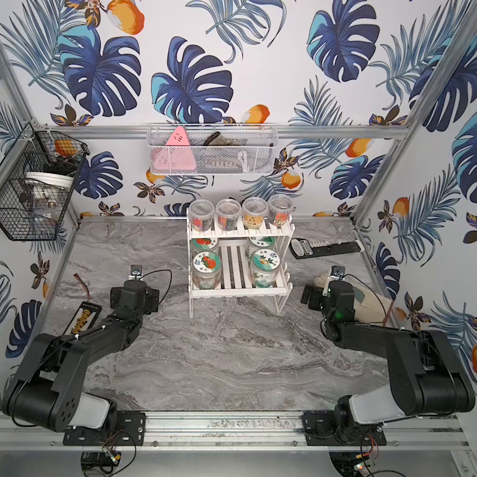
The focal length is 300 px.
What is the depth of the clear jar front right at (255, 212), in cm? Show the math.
Real span: about 9.0 cm
Opposite edges: (255, 196), (255, 229)
Span in pixels = 229 - 196 = 33 px
Distance from the camera = focal length * real span / span in pixels = 300 * 9.0 / 33 = 81.8 cm
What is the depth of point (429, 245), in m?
0.883
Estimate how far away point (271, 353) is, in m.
0.893
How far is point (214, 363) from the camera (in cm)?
86.9
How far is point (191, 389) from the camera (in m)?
0.826
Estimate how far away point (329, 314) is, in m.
0.750
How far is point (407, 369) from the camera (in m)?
0.463
